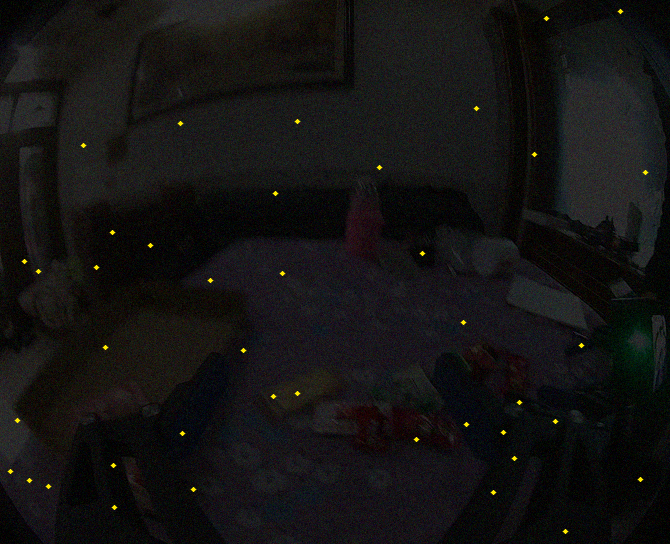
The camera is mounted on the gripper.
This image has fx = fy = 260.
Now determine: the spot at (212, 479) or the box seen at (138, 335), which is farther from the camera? The box seen at (138, 335).
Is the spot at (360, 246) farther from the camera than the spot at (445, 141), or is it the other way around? The spot at (445, 141).
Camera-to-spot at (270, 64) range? 126.2 cm.
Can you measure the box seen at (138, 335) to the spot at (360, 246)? 46.9 cm.
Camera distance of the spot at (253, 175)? 160.6 cm.
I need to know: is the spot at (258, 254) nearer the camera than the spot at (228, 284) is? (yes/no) No.
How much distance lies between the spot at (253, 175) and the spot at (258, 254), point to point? 125.5 cm.
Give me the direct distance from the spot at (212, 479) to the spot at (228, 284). 35.6 cm.
